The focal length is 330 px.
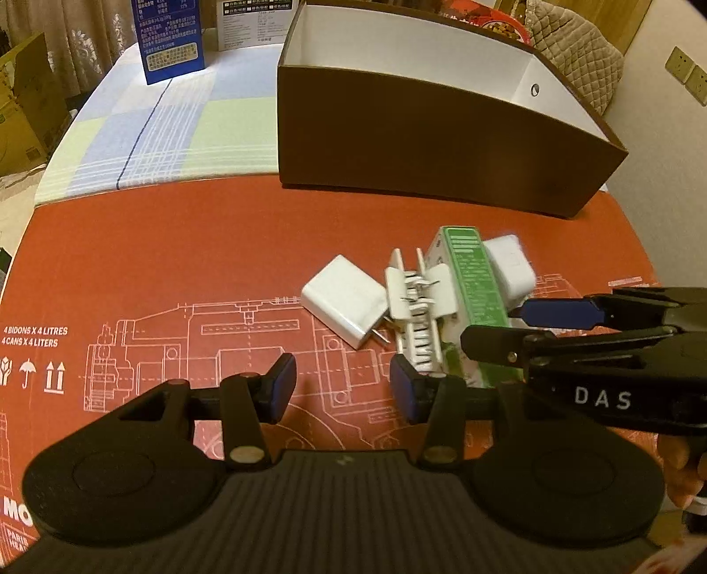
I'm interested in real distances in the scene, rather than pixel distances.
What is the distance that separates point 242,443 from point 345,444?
14.6 centimetres

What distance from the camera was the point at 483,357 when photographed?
0.518 ft

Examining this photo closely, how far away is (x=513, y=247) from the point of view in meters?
0.21

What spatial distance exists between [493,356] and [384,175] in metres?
0.19

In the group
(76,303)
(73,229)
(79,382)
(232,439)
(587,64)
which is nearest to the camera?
(232,439)

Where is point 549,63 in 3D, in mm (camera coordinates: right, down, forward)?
(287, -305, 318)

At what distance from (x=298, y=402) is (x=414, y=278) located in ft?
0.36

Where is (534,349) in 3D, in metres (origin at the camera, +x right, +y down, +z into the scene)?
(0.080, 0.029, 0.120)

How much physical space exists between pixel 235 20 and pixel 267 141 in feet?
0.93

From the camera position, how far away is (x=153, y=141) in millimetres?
301

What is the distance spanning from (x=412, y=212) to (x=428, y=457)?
26.1 cm

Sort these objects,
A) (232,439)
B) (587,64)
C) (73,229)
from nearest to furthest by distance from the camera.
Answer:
(232,439) < (73,229) < (587,64)

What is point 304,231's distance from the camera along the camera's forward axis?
0.27 metres

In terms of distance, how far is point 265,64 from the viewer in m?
0.40

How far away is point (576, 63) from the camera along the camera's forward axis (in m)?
0.53

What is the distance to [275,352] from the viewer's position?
0.22m

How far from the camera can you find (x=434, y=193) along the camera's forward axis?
0.30m

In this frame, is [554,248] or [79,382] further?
[554,248]

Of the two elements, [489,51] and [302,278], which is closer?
[302,278]

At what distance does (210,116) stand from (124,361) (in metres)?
0.28

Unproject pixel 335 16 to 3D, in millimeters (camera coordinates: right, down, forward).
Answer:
(-12, -343, 325)

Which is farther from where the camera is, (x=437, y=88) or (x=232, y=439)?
(x=437, y=88)

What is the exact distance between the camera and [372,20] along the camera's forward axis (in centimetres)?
33.1
